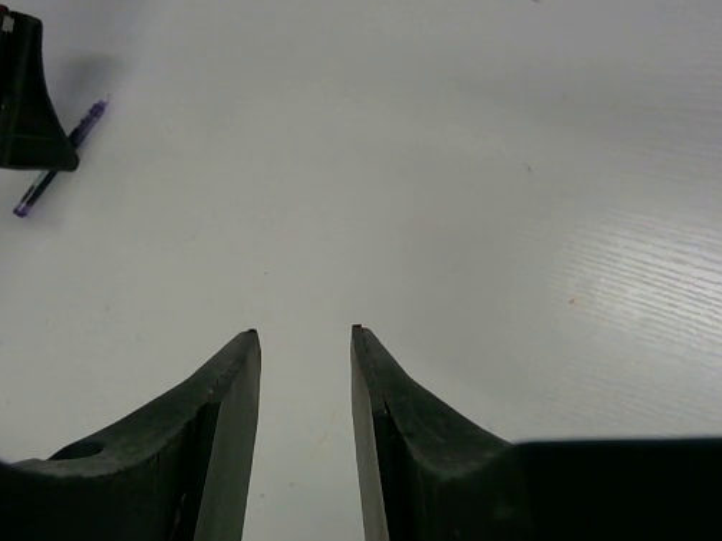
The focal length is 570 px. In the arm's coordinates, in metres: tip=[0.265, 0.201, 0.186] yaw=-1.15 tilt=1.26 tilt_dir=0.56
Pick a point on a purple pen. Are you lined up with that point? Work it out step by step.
Purple pen: at (35, 195)
Spot straight below the gripper: (442, 407)
Offset right in the picture ≈ -0.309 m
Offset up in the picture ≈ 0.179 m
Picture right, in the arm's axes = (cos(yaw), sin(yaw)) = (cos(-1.15), sin(-1.15)) = (0.408, -0.913)
Picture up, in the arm's axes = (-sin(yaw), cos(yaw)) = (0.913, 0.408)
Move = offset right × picture right + offset up × picture up = -0.309 × (0.408, -0.913) + 0.179 × (0.913, 0.408) = (0.037, 0.355) m
New position = tip + move = (0.265, 0.201) + (0.037, 0.355) = (0.302, 0.556) m
Length of the move = √(0.037² + 0.355²) = 0.357 m
Lined up (within 0.02 m)? 0.357 ≥ 0.02, so no
